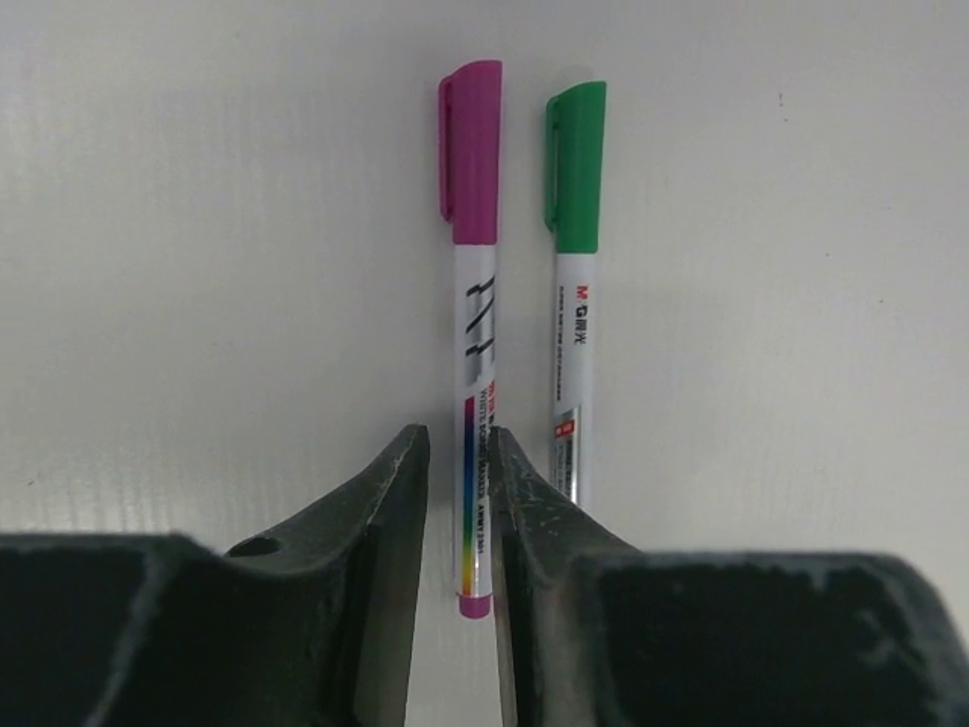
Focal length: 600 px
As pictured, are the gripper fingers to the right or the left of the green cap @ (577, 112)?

Left

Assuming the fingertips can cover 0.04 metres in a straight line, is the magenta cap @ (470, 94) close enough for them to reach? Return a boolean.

False

